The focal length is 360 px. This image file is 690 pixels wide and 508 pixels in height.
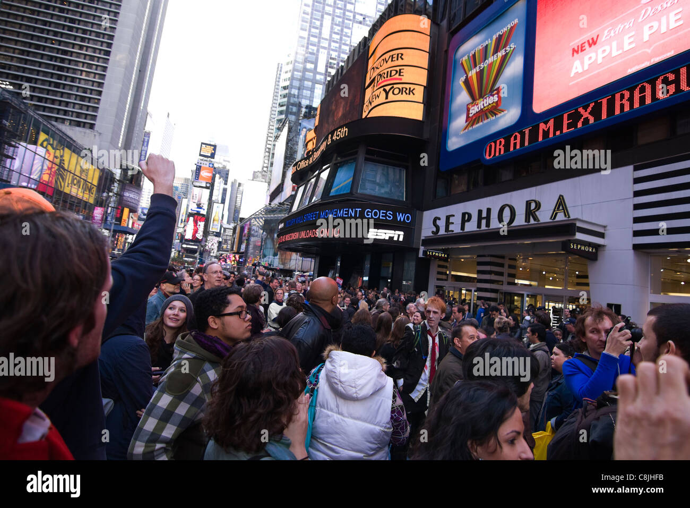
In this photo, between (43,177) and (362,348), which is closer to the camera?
(362,348)

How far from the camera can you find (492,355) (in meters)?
2.77

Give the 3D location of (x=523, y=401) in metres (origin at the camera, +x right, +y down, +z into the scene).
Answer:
(1.40, 1.15, 2.78)

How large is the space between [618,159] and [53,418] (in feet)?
55.8

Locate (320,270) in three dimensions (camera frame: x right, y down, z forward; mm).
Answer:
(-2524, 1710, 36344)

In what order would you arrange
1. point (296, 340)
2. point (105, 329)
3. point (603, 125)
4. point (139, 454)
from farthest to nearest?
point (603, 125), point (296, 340), point (139, 454), point (105, 329)

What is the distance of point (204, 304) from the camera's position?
2.87 m

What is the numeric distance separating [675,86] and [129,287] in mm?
16047

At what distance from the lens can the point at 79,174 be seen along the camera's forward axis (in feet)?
198

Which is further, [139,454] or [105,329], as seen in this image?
[139,454]

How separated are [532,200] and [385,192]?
33.6 feet

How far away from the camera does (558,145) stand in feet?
51.1

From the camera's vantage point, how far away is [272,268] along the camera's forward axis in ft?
191

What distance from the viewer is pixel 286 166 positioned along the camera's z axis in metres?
78.9

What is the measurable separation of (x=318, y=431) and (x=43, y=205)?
2.15m

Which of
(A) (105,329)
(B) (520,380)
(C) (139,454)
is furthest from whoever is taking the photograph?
(B) (520,380)

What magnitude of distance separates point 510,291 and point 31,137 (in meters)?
58.9

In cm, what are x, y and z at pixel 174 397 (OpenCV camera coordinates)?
(-109, 92, 227)

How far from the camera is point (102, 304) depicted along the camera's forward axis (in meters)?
1.08

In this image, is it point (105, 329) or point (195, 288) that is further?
point (195, 288)

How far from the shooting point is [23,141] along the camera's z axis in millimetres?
44312

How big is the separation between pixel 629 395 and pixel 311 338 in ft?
10.8

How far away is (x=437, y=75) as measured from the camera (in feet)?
79.7
